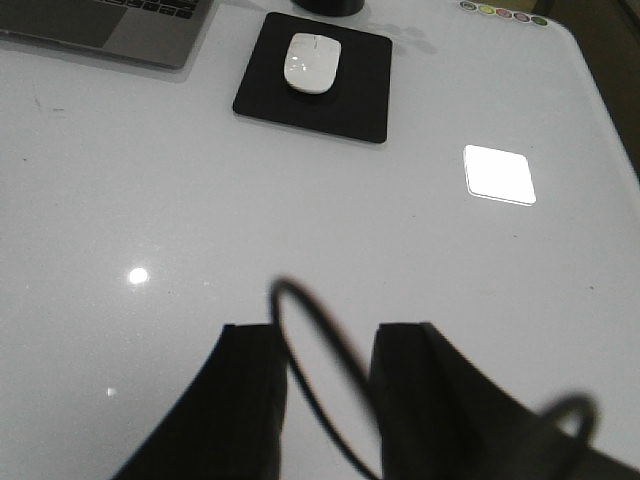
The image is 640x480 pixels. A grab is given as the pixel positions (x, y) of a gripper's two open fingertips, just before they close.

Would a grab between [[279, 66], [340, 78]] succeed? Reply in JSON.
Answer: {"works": true}

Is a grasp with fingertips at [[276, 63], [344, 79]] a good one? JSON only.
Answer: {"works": true}

